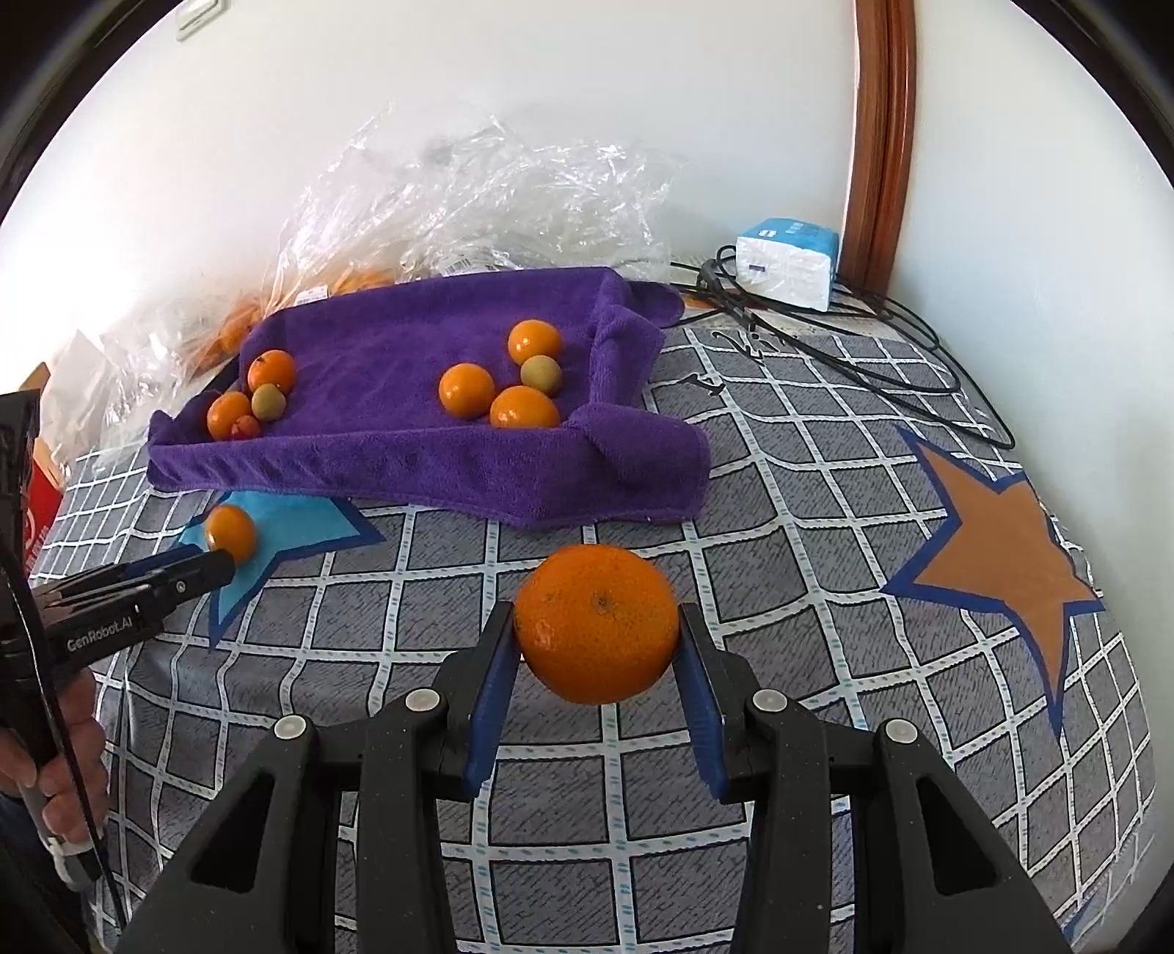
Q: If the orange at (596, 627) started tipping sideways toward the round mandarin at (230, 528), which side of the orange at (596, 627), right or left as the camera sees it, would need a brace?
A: Left.
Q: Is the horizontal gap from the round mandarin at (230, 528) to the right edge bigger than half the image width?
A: Yes.
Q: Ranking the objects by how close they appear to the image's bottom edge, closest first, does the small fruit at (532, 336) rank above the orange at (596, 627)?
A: No.
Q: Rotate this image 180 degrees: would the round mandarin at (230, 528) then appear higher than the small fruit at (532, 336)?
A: Yes.
